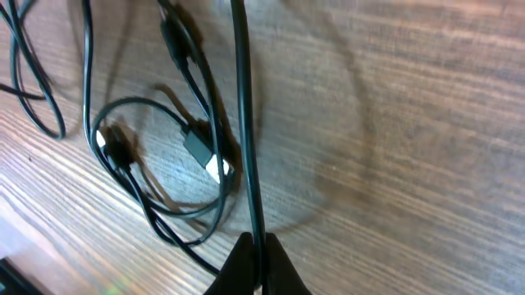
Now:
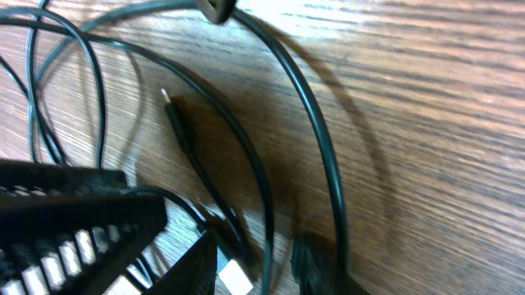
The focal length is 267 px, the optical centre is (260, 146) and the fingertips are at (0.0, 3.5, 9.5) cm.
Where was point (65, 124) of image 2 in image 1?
[52, 57]
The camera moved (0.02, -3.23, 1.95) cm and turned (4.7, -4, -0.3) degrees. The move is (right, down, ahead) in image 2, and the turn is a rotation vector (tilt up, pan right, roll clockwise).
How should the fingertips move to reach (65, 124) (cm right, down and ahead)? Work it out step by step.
In image 1: (52, 57)
Lens distortion: small
Corrected for the turn = (52, 57) rotated by (-4.7, 4, 0.3) degrees = (85, 83)
Shift in y = 83 - 124 = -41 px
Pixels from centre = 83 - 146 = -63 px
Depth = (focal length × move down - pixels from centre × move ahead) / shift = (267 × (-3.23) - (-63) × 1.95) / (-41) = (-862.41 - (-122.85)) / (-41) = -739.56 / (-41) = 18.0 cm
Right of the camera ≈ -13.3 cm
Down from the camera ≈ -1.5 cm
From the fingertips = (right, down, depth) - fingertips = (-13.3, -1.5, 18.0) - (0.0, 3.5, 9.5) = (-13.3, -5.0, 8.5) cm
Between the fingers? no
